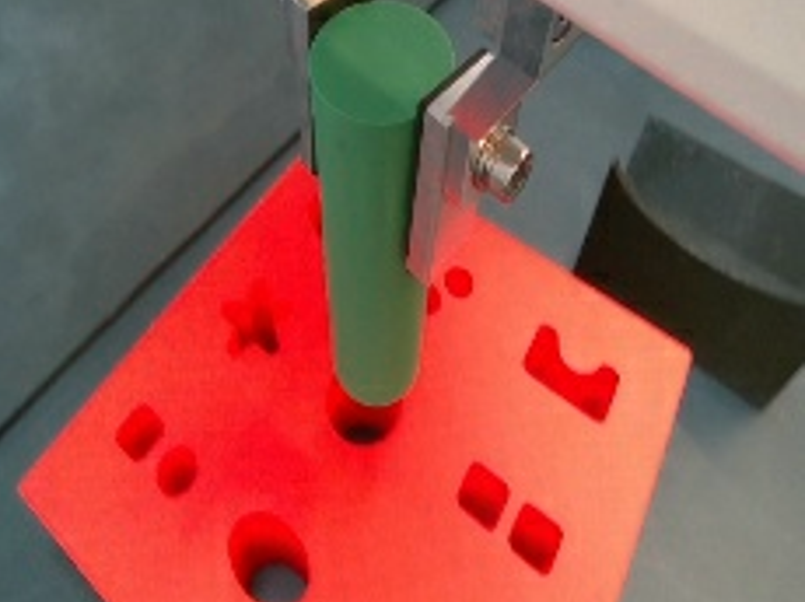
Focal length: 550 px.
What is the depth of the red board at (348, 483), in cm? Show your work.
Real size ≈ 24.5 cm
Edge pixels: (88, 402), (626, 571)
Apparent size = √((626 - 88)² + (571 - 402)²) = 564 px
Depth = focal length · real size / apparent size = 550 · 24.5 / 564 = 23.9 cm
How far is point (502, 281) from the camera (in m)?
0.291
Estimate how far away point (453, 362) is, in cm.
26.8
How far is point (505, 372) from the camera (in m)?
0.266
